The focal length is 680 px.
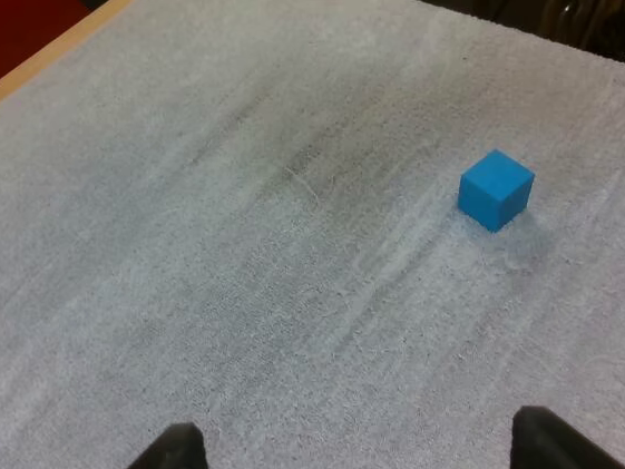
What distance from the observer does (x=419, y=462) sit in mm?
426

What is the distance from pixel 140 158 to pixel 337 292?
0.23 m

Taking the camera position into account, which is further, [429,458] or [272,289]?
[272,289]

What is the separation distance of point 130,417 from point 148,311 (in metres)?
0.09

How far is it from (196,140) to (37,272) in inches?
7.16

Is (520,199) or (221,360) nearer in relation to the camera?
(221,360)

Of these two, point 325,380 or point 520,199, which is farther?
point 520,199

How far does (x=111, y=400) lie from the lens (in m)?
0.47

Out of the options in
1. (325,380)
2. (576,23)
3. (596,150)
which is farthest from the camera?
(576,23)

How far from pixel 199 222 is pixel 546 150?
302 mm

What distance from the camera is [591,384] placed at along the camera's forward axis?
1.473 feet

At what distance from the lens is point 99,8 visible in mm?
783

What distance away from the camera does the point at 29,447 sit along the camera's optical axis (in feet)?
1.50

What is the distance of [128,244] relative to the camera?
560mm

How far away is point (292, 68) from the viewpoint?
0.69 m

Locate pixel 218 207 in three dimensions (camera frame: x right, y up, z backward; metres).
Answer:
(-0.079, 0.023, -0.577)

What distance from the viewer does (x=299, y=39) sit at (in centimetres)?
71.5

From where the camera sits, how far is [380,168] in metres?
0.59

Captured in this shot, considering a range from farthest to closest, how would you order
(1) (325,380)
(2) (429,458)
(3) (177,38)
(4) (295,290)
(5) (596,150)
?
(3) (177,38)
(5) (596,150)
(4) (295,290)
(1) (325,380)
(2) (429,458)

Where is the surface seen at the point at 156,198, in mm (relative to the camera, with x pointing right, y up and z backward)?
(-134, 31, -589)

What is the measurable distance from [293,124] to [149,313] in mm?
228

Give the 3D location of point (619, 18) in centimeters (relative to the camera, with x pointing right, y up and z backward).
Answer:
(56.0, 39.4, -125.3)

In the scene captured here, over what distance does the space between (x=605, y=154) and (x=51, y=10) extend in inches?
33.76
